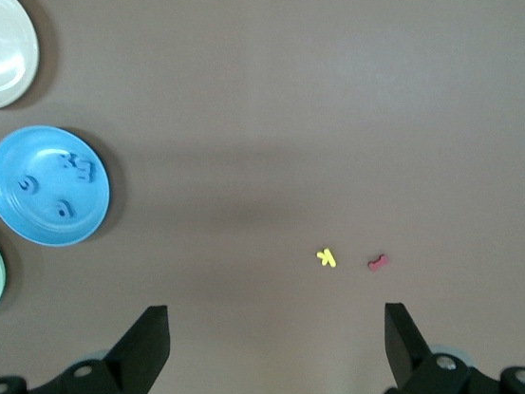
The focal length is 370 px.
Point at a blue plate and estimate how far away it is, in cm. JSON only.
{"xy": [50, 178], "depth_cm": 60.5}
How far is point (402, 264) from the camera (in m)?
0.62
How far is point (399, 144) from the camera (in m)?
0.58
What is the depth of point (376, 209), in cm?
60.4
